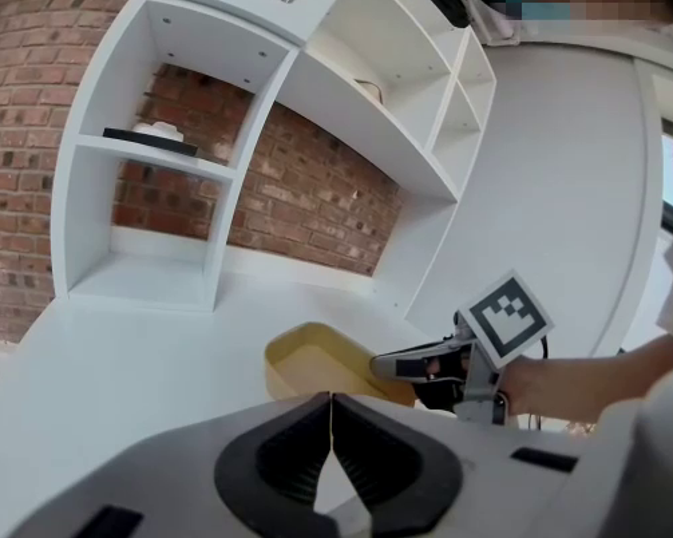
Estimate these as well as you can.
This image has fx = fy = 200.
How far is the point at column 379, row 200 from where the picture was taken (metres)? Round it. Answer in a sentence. In this image, the depth of the point at column 379, row 200 is roughly 0.94m.
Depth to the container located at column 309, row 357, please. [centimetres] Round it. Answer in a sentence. The camera sees the container located at column 309, row 357 at a depth of 25cm.
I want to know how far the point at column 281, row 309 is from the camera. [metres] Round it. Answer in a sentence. The point at column 281, row 309 has a depth from the camera of 0.48m.
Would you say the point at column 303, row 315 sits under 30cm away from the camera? no
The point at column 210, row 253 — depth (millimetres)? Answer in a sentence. The point at column 210, row 253 appears at a camera distance of 378mm.
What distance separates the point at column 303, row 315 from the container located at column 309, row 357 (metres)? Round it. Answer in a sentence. Measured point to point, the point at column 303, row 315 and the container located at column 309, row 357 are 0.25m apart.
